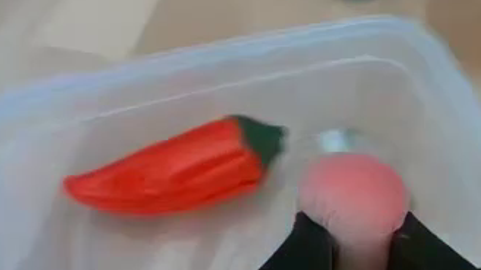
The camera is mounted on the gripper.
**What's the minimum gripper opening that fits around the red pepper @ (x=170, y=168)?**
2.8 centimeters

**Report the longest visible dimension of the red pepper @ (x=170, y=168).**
7.8 centimeters

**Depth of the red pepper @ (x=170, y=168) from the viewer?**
17.5 centimeters

